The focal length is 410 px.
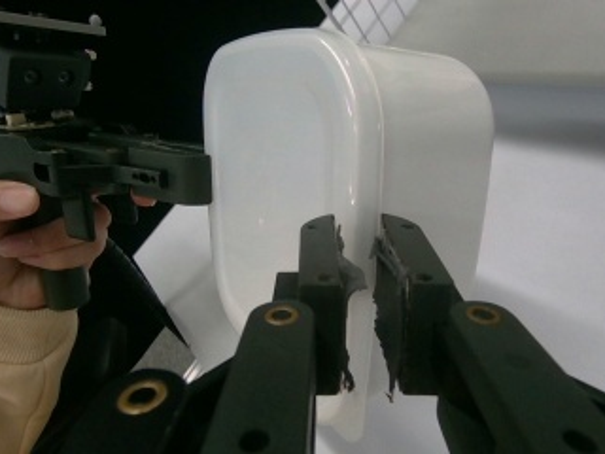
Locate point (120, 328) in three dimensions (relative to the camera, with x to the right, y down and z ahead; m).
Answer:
(-0.186, 0.103, 0.428)

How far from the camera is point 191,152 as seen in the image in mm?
203

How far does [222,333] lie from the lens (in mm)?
331

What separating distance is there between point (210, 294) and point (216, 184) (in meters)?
0.19

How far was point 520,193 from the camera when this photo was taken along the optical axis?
23.2 centimetres

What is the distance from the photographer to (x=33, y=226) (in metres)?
0.23

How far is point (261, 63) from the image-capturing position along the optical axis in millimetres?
156

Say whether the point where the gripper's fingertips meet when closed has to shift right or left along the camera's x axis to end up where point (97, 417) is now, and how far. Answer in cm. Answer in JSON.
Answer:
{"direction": "left", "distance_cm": 4.0}

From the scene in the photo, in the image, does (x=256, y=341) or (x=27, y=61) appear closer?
(x=256, y=341)

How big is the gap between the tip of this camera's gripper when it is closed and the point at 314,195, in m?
0.03

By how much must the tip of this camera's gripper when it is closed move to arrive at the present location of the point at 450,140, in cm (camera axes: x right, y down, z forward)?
(3.9, -3.7, 3.4)

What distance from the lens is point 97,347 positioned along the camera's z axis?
40.3 cm

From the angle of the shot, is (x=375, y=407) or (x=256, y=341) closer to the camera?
(x=256, y=341)

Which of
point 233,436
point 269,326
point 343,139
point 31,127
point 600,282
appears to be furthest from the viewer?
point 31,127

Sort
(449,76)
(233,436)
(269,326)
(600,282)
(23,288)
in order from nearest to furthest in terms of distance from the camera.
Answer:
(233,436), (269,326), (449,76), (600,282), (23,288)

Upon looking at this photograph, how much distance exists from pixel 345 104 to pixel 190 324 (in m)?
0.30

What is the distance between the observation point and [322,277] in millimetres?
79

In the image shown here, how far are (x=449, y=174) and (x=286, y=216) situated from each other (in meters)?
0.06

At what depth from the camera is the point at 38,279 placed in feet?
0.83

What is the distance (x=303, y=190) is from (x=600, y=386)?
0.15 m

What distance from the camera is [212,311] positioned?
0.35m

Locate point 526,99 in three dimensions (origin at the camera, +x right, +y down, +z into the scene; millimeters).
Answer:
(149, -85, 264)

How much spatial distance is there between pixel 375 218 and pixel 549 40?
0.777 feet

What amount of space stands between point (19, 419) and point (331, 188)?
289mm

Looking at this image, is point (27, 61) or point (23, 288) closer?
point (27, 61)

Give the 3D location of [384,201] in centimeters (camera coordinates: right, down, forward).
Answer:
(2.5, -0.8, 12.3)

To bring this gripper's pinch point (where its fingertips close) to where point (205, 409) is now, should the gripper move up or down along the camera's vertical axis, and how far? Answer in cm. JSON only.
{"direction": "down", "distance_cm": 2.1}
